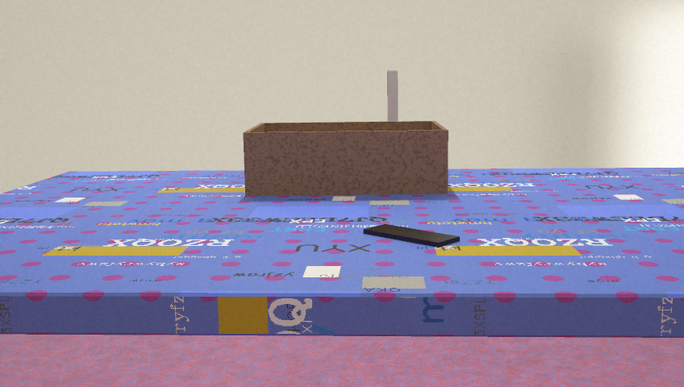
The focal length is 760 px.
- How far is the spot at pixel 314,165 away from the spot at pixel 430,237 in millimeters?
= 279
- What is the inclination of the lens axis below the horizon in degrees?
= 9
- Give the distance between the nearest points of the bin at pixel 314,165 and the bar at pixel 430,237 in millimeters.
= 194
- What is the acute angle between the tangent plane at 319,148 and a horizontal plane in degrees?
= 90
